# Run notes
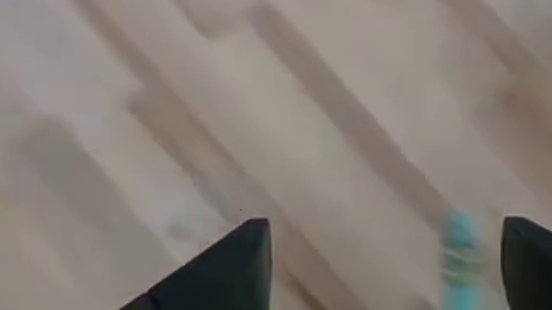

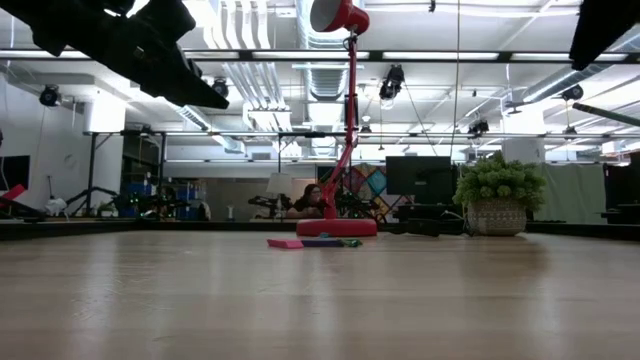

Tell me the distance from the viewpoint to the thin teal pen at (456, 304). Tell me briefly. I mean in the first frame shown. 29.8 centimetres, roughly.
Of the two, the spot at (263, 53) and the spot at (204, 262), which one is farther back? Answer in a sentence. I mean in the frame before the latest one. The spot at (263, 53) is further away.
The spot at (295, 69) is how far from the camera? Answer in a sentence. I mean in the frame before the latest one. I'd estimate 31.7 centimetres.
